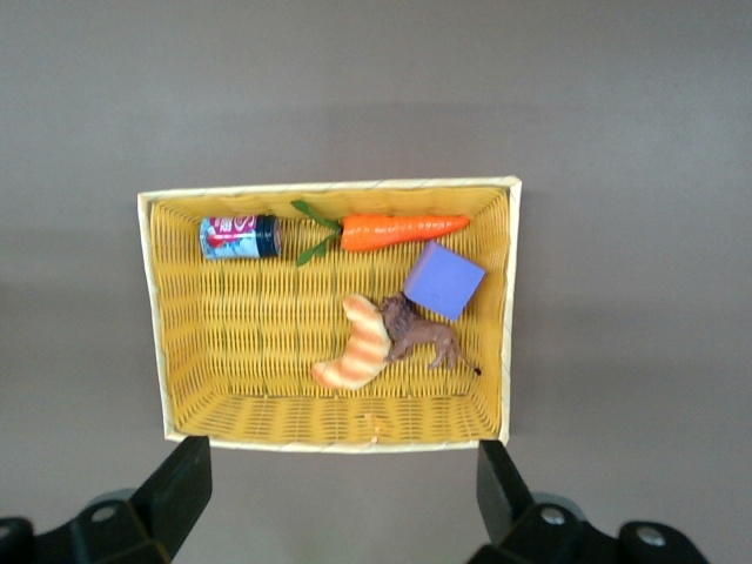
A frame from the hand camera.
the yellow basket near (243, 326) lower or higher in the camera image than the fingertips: Higher.
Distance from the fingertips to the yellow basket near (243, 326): 41.2 centimetres.
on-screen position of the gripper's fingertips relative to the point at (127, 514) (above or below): Above.
